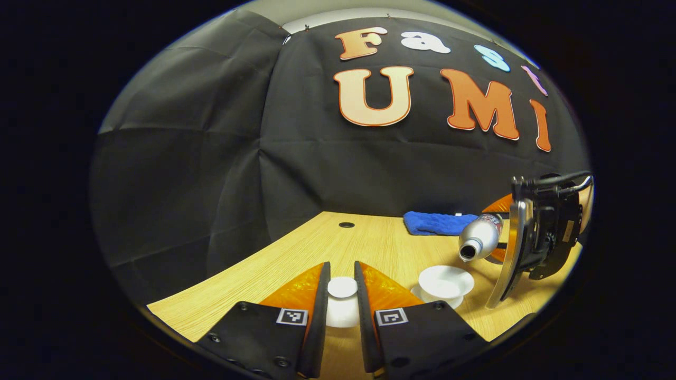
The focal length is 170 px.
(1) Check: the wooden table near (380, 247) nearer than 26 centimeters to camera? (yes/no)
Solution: no
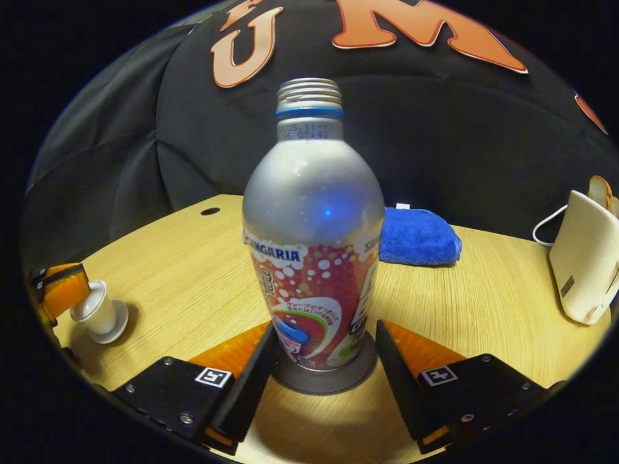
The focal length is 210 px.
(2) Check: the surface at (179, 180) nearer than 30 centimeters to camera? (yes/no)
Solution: no
